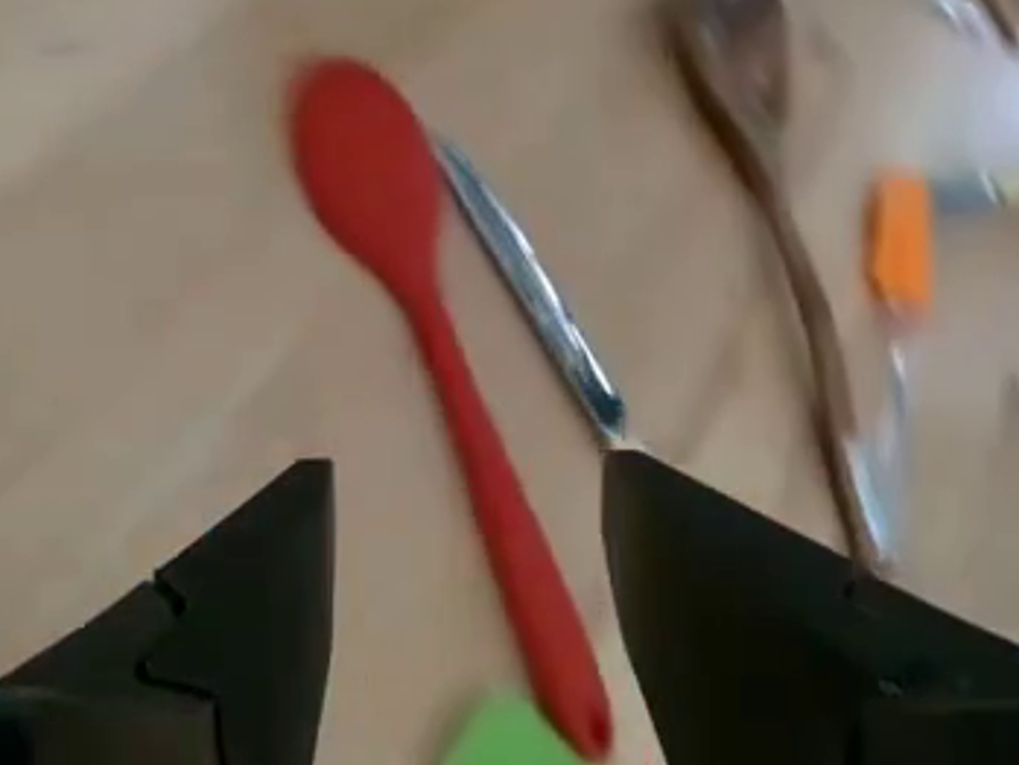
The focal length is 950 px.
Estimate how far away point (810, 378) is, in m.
0.34
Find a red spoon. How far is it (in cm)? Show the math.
Location: (360, 147)
Endpoints: (328, 60), (572, 745)
Size in the image = sqrt((572 - 328)^2 + (745 - 60)^2) = 727 px
Actual size: about 18.7 cm
Depth = focal length * actual size / size in the image = 950 * 18.7 / 727 = 24.4 cm
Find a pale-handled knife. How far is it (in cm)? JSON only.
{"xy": [503, 240], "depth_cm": 27.2}
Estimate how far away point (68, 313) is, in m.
0.20
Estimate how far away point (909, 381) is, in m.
0.36
